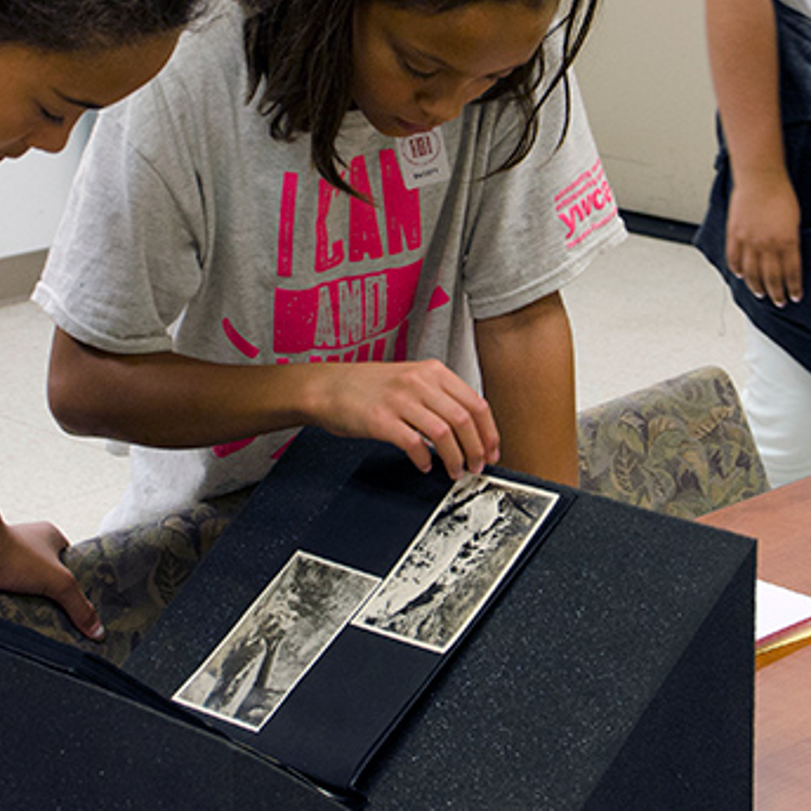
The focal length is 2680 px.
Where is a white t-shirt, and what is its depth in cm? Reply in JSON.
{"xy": [302, 239], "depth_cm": 220.9}
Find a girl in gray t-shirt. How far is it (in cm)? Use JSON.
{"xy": [354, 182], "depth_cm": 221.6}
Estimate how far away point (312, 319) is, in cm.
223.8
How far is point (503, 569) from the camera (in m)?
1.731
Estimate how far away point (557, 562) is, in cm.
173.2
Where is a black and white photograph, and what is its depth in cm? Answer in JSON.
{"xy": [456, 562], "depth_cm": 175.5}
